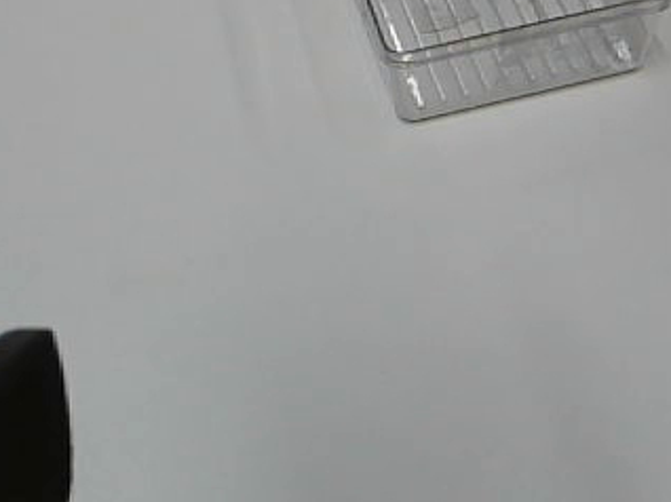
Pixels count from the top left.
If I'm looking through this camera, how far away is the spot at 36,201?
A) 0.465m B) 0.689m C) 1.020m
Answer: A
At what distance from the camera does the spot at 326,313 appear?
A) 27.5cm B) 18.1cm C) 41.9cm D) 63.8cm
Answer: C
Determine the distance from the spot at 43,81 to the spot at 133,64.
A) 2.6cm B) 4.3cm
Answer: B
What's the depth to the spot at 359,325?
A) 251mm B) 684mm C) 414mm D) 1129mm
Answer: C
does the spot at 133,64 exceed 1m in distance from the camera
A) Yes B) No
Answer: B
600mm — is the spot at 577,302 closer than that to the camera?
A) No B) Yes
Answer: B
